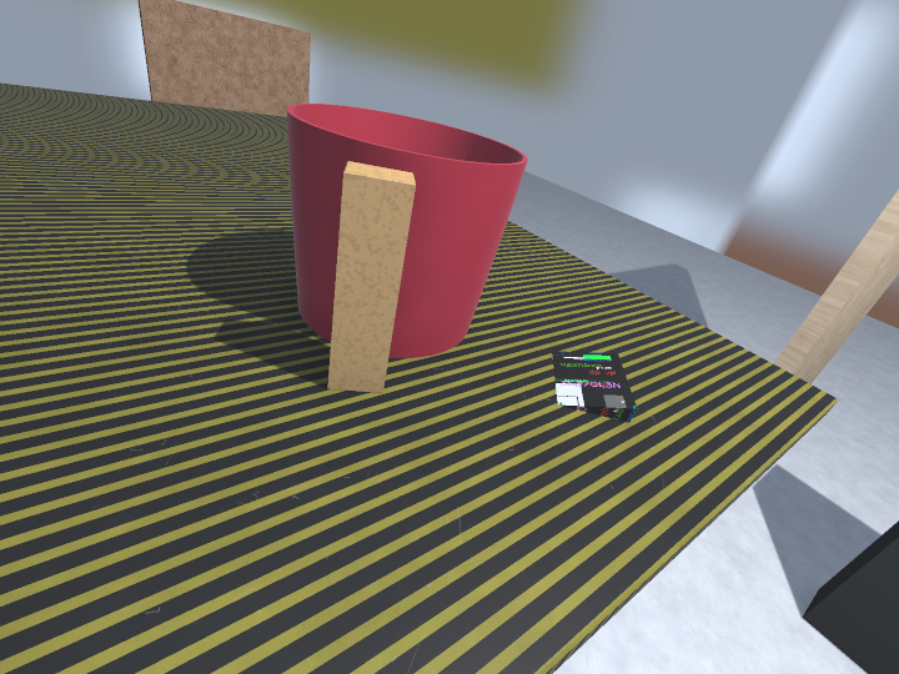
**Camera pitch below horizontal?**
Approximately 31 deg.

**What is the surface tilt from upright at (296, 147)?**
Approximately 3 deg.

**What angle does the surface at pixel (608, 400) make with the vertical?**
Approximately 75 deg.

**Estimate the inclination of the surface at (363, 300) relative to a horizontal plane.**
Approximately 90 deg.

